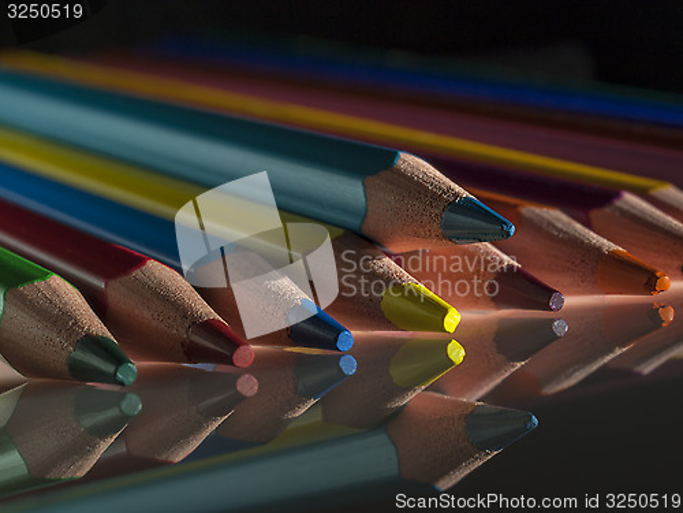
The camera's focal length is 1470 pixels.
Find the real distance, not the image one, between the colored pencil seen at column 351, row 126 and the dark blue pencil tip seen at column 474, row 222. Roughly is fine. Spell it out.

fifty-nine millimetres

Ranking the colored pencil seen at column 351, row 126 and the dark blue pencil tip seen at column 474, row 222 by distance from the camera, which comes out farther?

the colored pencil

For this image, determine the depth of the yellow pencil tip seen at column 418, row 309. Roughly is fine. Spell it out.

one hundred three millimetres

